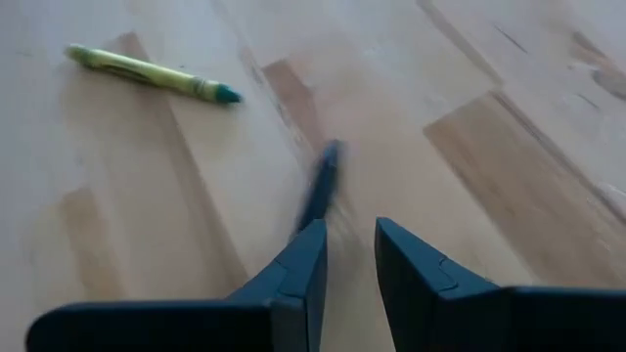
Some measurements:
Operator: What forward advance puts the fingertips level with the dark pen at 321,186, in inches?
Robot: around 0.7in
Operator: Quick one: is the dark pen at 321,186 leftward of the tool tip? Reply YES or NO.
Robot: YES
